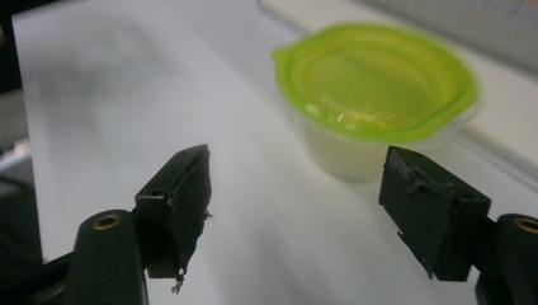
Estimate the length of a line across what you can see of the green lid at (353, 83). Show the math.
True span ~ 10.2 cm
Edge pixels: (278, 83), (473, 83)
Span in pixels = 473 - 278 = 195 px
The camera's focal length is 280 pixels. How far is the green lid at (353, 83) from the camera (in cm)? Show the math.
Depth = focal length * true span / span in pixels = 280 * 10.2 / 195 = 14.6 cm
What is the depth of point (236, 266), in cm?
15.6
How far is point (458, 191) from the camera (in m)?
0.07
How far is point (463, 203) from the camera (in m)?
0.07
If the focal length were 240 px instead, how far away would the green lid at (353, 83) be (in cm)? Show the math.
Depth = focal length * true span / span in pixels = 240 * 10.2 / 195 = 12.6 cm
